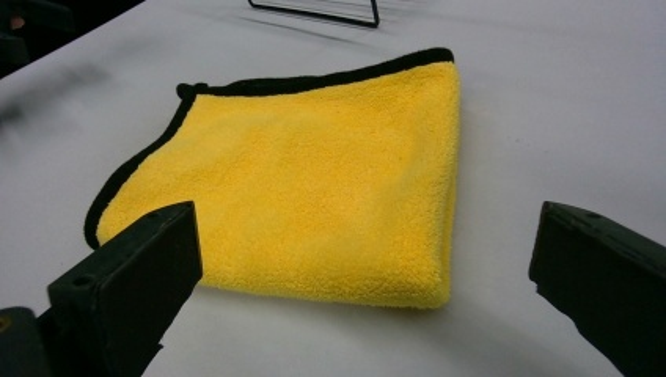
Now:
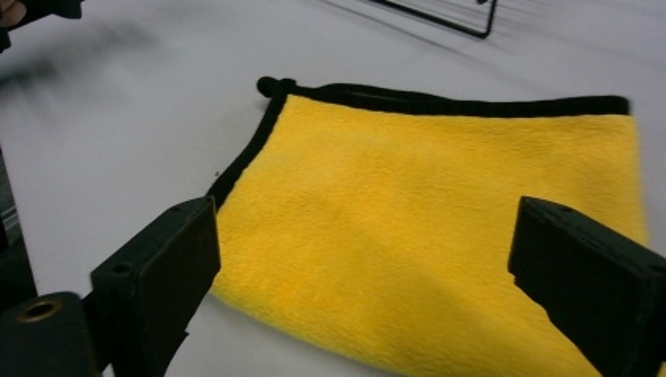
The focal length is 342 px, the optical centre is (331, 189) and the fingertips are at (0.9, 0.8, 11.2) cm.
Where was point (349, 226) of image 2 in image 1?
[230, 187]
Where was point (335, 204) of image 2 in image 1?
[220, 172]
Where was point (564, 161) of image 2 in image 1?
[405, 107]
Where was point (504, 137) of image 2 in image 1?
[361, 97]
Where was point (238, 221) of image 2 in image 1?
[137, 194]
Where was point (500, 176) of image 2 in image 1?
[356, 129]
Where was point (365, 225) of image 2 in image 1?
[243, 184]
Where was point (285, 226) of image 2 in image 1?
[178, 195]
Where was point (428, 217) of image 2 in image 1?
[292, 169]
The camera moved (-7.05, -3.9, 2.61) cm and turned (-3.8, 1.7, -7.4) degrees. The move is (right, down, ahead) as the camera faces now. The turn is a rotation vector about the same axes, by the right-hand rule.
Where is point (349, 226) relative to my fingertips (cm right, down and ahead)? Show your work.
In image 1: (230, 187)
Lens distortion: small
With the camera's turn undone = (230, 187) rotated by (3.8, -1.7, 7.4) degrees = (221, 150)
Shift in x = 221 - 349 = -128 px
Pixels from centre = 221 - 331 = -110 px
Depth = (focal length * move right - pixels from centre * move ahead) / shift = (342 * (-7.05) - (-110) * 2.61) / (-128) = (-2411.1 - (-287.1)) / (-128) = -2124 / (-128) = 16.6 cm
Right of the camera = (x - centre x) * depth / focal length = (349 - 331) * 16.6 / 342 = 0.9 cm
Down from the camera = (y - centre y) * depth / focal length = (226 - 189) * 16.6 / 342 = 1.8 cm
From the fingertips = (right, down, depth) - fingertips = (0.9, 1.8, 16.6) - (0.9, 0.8, 11.2) = (0.0, 1.0, 5.4) cm
Is that point where the fingertips would close? no
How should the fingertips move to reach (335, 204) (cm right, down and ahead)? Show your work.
In image 1: (220, 172)
Lens distortion: small
With the camera's turn undone = (220, 172) rotated by (3.8, -1.7, 7.4) degrees = (213, 134)
Shift in x = 213 - 335 = -122 px
Pixels from centre = 213 - 331 = -118 px
Depth = (focal length * move right - pixels from centre * move ahead) / shift = (342 * (-7.05) - (-118) * 2.61) / (-122) = (-2411.1 - (-307.98)) / (-122) = -2103.12 / (-122) = 17.2 cm
Right of the camera = (x - centre x) * depth / focal length = (335 - 331) * 17.2 / 342 = 0.2 cm
Down from the camera = (y - centre y) * depth / focal length = (204 - 189) * 17.2 / 342 = 0.8 cm
From the fingertips = (right, down, depth) - fingertips = (0.2, 0.8, 17.2) - (0.9, 0.8, 11.2) = (-0.7, 0.0, 6.0) cm
Is that point where the fingertips would close? no
